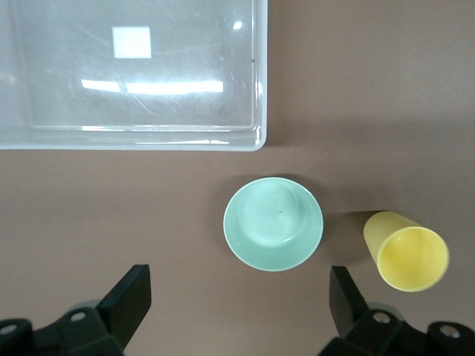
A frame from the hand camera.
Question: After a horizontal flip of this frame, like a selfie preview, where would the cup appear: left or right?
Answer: left

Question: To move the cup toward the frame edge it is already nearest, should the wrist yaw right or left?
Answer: left

